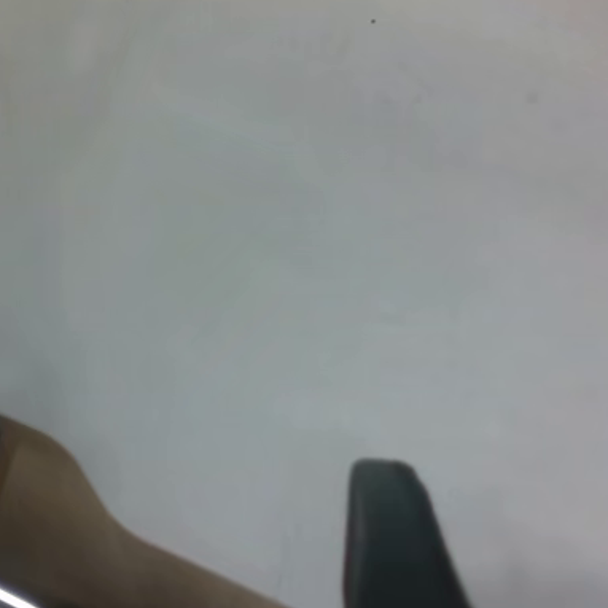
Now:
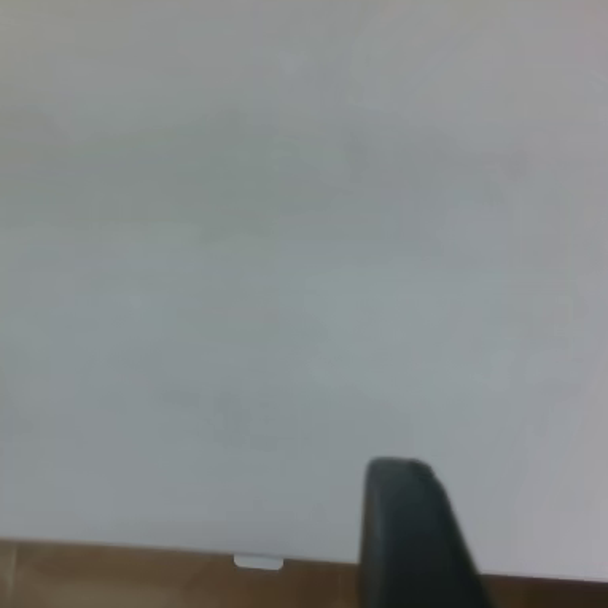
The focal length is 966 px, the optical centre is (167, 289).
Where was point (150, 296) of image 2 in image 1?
[508, 440]
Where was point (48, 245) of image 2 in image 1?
[417, 359]
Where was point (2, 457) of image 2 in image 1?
[323, 550]
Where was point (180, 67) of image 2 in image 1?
[602, 212]
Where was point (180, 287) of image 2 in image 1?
[542, 440]
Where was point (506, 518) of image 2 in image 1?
out of view
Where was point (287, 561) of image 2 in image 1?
out of view
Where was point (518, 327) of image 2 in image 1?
out of view
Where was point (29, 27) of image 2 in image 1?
[454, 138]
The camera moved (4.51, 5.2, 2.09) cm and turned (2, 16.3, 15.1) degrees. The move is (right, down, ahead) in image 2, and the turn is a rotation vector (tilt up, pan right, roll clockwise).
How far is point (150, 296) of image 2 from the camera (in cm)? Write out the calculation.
Same point in image 1: (508, 440)
Lens distortion: small
With the camera's turn undone = (508, 440) rotated by (-2, -16.3, -15.1) degrees = (254, 410)
Disparity in y = 410 − 296 = 114 px
Pixels from centre = 410 − 289 = 121 px
Depth = (focal length × move down − pixels from centre × move ahead) ÷ disparity = (966 × 5.2 − 121 × 2.09) ÷ 114 = (5023.2 − 252.89) ÷ 114 = 4770.31 ÷ 114 = 41.8 cm
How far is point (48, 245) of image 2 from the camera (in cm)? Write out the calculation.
Same point in image 1: (417, 359)
Lens distortion: small
With the camera's turn undone = (417, 359) rotated by (-2, -16.3, -15.1) degrees = (154, 360)
Disparity in y = 360 − 245 = 115 px
Pixels from centre = 360 − 289 = 71 px
Depth = (focal length × move down − pixels from centre × move ahead) ÷ disparity = (966 × 5.2 − 71 × 2.09) ÷ 115 = (5023.2 − 148.39) ÷ 115 = 4874.81 ÷ 115 = 42.4 cm
